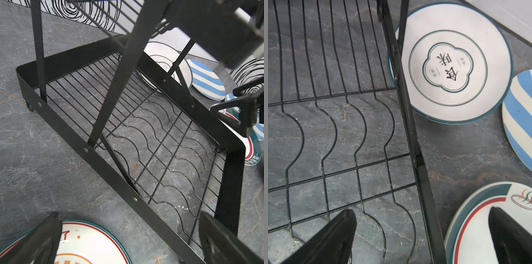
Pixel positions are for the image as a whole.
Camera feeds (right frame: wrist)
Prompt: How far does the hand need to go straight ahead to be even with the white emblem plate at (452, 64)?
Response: ~22.3 centimetres

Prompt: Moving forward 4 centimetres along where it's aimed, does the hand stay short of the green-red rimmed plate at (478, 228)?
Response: yes

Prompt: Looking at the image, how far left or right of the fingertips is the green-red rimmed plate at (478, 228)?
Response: right 7.9 centimetres

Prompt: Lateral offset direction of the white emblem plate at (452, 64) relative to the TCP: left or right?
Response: right

